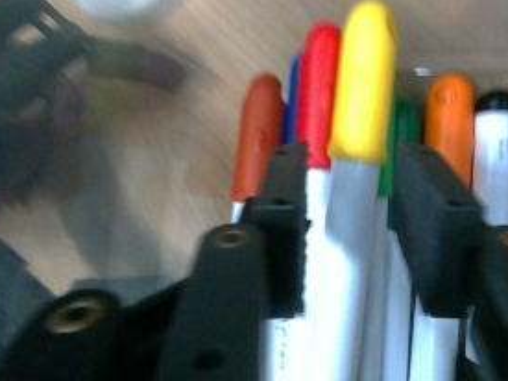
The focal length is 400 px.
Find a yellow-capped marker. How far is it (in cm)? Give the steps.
Pixel: (364, 84)
Edges: (336, 77), (395, 83)
Apparent size = √((395 − 336)² + (83 − 77)²) = 59 px
True size ≈ 1.7 cm
Depth = focal length × true size ÷ apparent size = 400 × 1.7 ÷ 59 = 11.5 cm
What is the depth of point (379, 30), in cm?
11.5
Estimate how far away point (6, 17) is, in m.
0.156
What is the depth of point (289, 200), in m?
0.078
